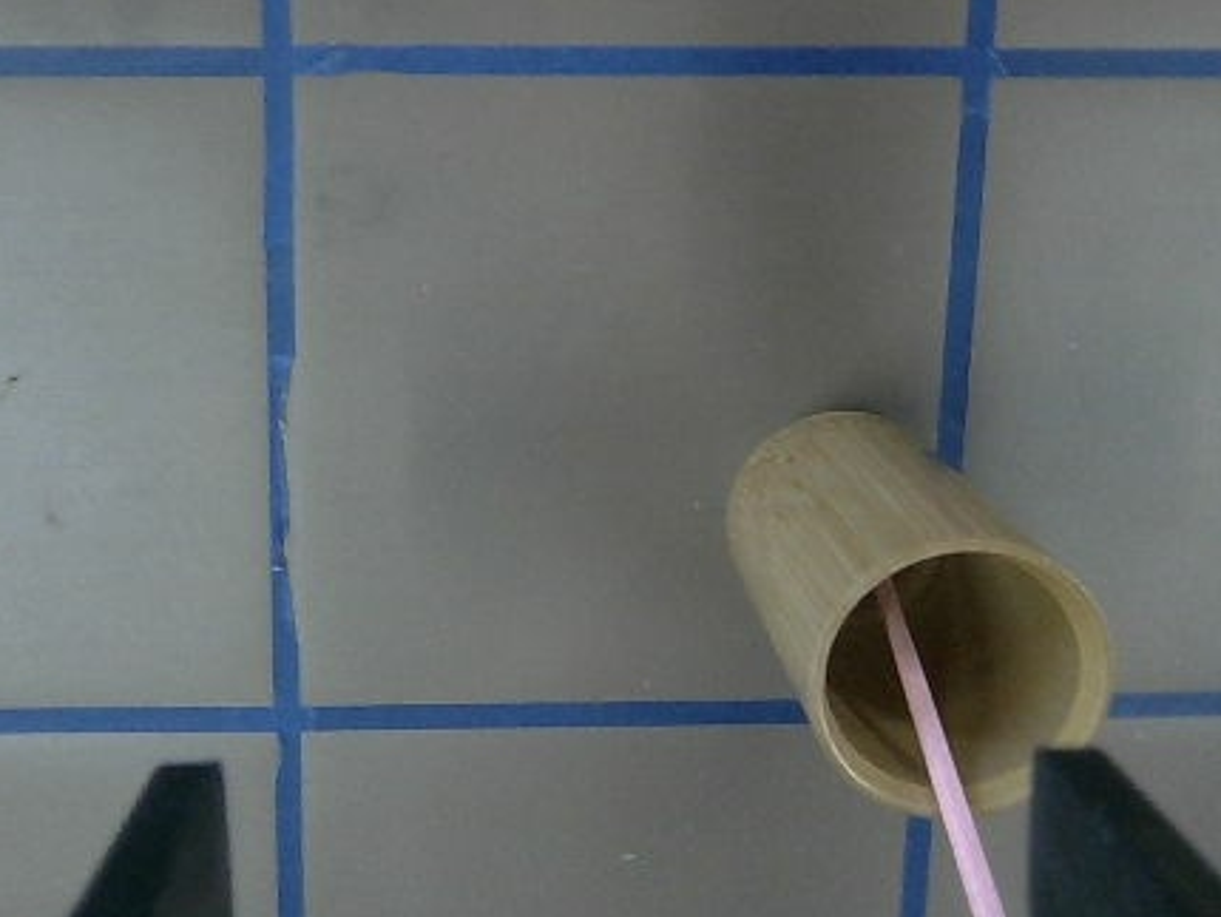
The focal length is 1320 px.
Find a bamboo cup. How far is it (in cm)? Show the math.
Location: (841, 506)
Opposite edges: (807, 709), (1000, 517)
Apparent size = sqrt((1000 - 807)**2 + (709 - 517)**2) = 272 px
Actual size ~ 7.5 cm
Distance from the camera = focal length * actual size / apparent size = 1320 * 7.5 / 272 = 36.4 cm
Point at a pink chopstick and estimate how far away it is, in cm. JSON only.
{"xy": [955, 810], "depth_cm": 35.3}
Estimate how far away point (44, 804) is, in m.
0.490
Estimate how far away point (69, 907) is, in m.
0.498
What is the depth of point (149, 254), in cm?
45.3
